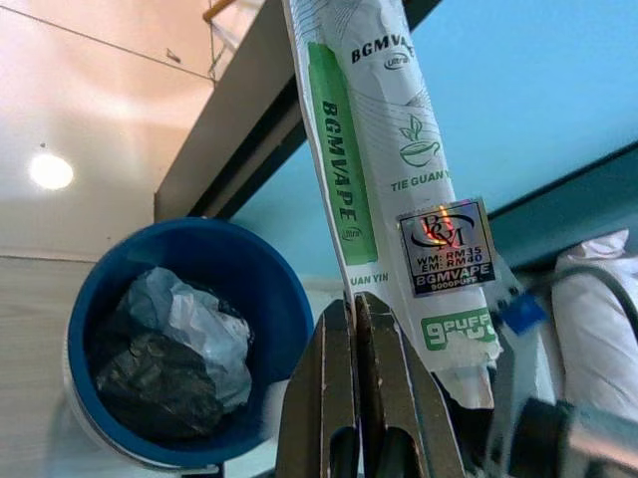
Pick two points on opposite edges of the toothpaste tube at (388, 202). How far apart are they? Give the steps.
True size ≈ 3.9 cm
Edge pixels: (328, 218), (451, 187)
Size in the image = sqrt((451 - 328)^2 + (218 - 187)^2) = 127 px
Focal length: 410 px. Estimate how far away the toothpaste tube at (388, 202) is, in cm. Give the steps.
Distance = focal length * true size / size in the image = 410 * 3.9 / 127 = 12.6 cm
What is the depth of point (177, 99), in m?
0.96
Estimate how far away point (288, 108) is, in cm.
43.8
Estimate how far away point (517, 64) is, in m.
0.39
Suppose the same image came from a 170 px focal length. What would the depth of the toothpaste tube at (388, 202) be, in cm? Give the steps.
Distance = focal length * true size / size in the image = 170 * 3.9 / 127 = 5.2 cm
